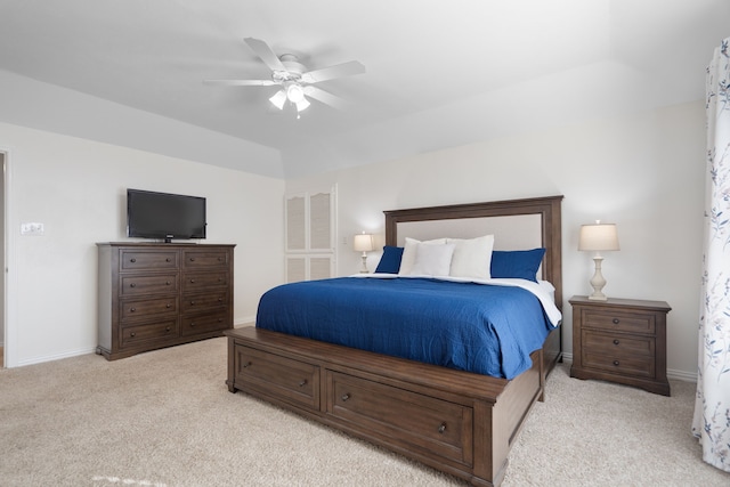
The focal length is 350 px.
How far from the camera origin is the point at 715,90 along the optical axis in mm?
1788

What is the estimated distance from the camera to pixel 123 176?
401 cm

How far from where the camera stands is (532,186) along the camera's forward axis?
3652 mm

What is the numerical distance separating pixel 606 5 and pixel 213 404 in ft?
11.7

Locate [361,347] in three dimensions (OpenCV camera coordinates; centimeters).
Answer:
(-2, 63, 216)

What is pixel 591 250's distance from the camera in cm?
305

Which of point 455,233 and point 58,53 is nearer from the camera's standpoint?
point 58,53

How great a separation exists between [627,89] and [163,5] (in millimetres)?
3543

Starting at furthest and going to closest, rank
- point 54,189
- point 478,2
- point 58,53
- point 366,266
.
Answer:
point 366,266
point 54,189
point 58,53
point 478,2

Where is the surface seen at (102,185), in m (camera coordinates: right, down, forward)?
(-2.86, -0.63, 3.85)

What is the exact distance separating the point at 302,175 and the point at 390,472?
4.53 m

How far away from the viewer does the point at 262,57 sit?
2.31 meters

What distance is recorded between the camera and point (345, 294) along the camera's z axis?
7.71 ft

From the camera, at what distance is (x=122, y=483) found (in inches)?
63.9

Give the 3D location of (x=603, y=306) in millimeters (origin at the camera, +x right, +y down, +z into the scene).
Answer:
(1884, 495, 2791)

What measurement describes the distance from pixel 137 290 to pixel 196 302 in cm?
65

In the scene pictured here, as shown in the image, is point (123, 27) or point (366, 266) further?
point (366, 266)

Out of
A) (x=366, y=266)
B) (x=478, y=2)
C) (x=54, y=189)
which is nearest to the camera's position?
(x=478, y=2)

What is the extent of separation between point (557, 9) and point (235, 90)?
2.65 meters

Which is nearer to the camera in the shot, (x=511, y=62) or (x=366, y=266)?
(x=511, y=62)

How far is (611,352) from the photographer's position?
276 cm

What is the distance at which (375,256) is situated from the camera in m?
4.78

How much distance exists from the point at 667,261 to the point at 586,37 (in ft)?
6.36
